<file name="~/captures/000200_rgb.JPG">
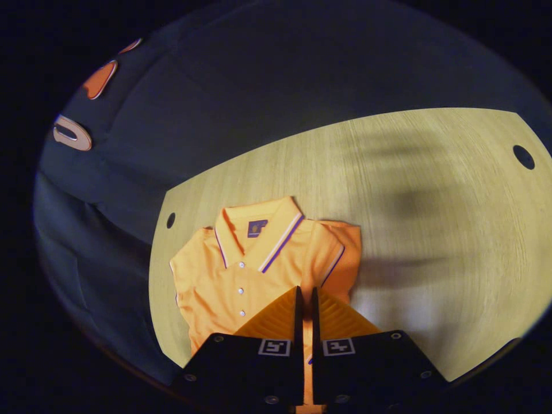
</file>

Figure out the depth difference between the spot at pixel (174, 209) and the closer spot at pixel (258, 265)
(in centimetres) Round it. 23cm
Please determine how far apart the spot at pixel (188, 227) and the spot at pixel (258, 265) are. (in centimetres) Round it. 23cm
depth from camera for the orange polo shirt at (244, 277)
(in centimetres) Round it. 25cm
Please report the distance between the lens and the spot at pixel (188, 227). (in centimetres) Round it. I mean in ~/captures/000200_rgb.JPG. 39cm
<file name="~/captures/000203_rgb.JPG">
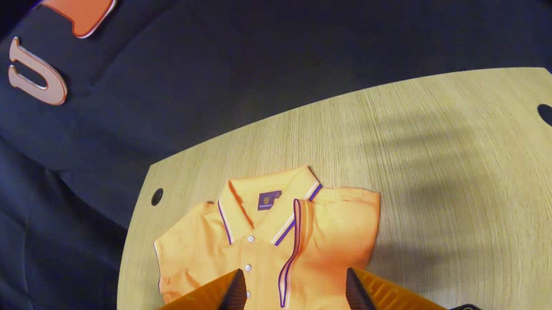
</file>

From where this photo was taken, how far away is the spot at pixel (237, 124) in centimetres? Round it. 45cm
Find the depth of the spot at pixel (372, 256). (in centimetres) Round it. 19cm
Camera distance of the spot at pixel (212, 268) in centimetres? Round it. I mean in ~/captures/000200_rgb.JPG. 29cm
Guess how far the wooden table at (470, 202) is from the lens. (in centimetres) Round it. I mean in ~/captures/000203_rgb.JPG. 16cm
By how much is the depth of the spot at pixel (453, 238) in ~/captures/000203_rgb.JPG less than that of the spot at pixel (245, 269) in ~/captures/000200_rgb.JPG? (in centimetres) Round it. 10cm
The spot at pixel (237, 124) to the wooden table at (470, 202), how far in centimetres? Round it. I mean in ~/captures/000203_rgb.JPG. 42cm
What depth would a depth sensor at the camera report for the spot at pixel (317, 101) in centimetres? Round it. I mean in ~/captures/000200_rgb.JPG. 23cm
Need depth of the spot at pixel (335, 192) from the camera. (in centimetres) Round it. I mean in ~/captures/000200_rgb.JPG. 23cm
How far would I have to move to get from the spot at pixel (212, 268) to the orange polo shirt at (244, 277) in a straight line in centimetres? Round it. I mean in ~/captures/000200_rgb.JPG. 8cm
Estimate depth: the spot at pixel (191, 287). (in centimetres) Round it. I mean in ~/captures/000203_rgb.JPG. 26cm
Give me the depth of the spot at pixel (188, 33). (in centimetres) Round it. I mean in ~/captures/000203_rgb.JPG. 25cm
